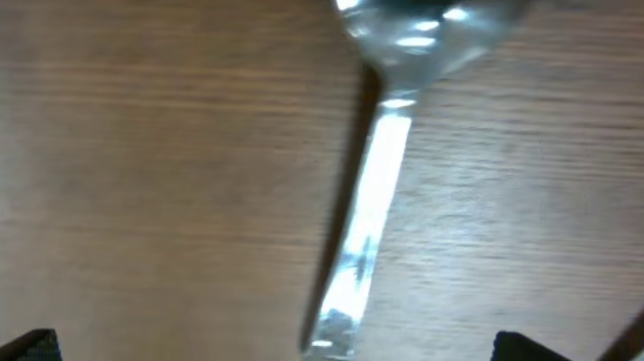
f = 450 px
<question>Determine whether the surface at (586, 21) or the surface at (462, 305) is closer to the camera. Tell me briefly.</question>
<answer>The surface at (586, 21) is the nearer one.</answer>
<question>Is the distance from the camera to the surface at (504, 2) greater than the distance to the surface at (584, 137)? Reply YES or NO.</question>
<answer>NO</answer>
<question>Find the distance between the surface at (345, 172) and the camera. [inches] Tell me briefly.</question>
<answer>The depth is 5.1in.</answer>
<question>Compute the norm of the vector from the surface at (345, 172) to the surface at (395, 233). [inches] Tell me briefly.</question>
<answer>About 1.1in.</answer>
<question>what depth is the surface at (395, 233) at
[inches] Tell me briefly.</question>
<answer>5.6in from the camera.</answer>
